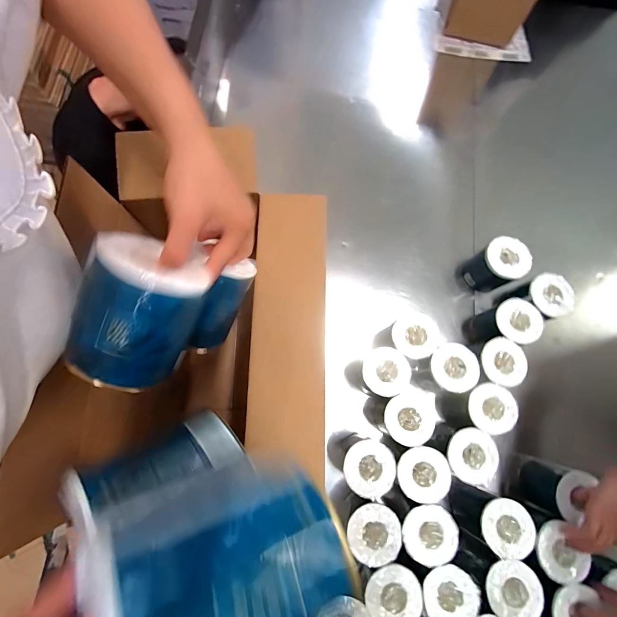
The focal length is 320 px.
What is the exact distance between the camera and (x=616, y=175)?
130.9cm

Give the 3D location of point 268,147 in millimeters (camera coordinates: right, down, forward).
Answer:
(-149, -607, 1211)

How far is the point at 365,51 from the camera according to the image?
3.300ft

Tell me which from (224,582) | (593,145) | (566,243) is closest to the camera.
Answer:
(224,582)

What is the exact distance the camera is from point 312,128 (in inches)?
44.12

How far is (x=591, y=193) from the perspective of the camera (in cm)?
138.9

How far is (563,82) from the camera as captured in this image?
1.23m

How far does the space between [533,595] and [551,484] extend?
0.18m

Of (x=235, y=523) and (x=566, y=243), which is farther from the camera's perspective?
(x=566, y=243)

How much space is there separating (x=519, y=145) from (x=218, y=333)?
1.70 meters

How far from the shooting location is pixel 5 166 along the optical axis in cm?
18.6

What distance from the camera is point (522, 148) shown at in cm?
145.9

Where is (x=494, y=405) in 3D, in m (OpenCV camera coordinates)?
(0.353, 0.184, 0.608)

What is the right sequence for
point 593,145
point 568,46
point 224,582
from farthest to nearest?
point 593,145 > point 568,46 > point 224,582

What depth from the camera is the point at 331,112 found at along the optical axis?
3.460 feet

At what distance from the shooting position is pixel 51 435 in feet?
1.15

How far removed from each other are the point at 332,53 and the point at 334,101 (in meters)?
0.16

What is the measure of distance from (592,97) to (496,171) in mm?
400

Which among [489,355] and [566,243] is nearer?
[489,355]

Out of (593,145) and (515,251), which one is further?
(593,145)

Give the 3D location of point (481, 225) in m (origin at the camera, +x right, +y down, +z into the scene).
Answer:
(0.916, -0.436, 1.692)

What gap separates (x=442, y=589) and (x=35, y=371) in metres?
0.67

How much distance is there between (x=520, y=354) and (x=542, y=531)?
0.31 meters
